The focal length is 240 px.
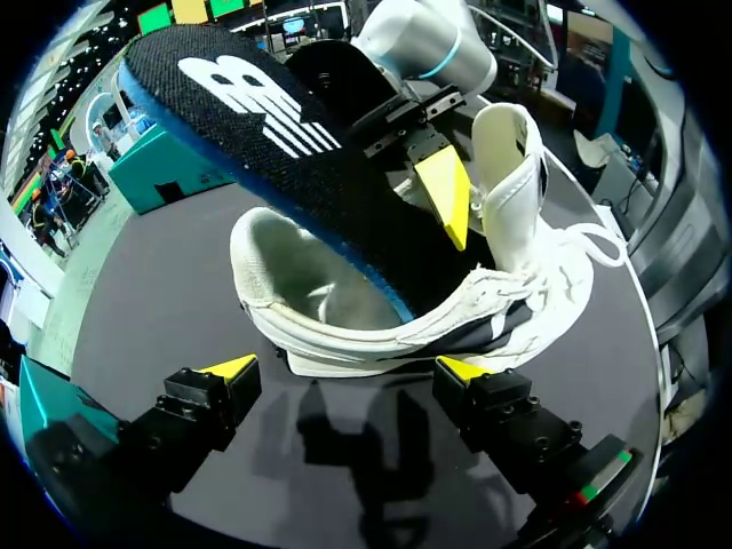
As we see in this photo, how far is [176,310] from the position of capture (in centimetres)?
22.5

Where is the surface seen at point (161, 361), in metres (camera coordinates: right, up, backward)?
(-0.218, -0.098, -0.190)

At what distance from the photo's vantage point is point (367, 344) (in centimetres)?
10.8

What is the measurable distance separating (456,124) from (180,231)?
0.560 m

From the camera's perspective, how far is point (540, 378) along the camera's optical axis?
0.151 meters

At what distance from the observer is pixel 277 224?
0.120m

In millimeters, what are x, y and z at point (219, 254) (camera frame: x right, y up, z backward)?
(-171, 24, -263)

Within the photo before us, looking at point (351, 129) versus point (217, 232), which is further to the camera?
point (217, 232)

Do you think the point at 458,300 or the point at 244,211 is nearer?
the point at 458,300

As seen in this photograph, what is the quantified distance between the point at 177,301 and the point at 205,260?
6.3 cm

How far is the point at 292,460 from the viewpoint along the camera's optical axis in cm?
14.1

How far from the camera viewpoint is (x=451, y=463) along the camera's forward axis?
129mm

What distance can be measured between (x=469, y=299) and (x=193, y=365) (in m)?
0.244

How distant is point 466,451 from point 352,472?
0.086 metres

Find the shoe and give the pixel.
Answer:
(378,332)

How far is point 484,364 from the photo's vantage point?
146 mm

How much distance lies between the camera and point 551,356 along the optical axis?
0.159 m

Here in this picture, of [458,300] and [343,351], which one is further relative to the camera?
[343,351]
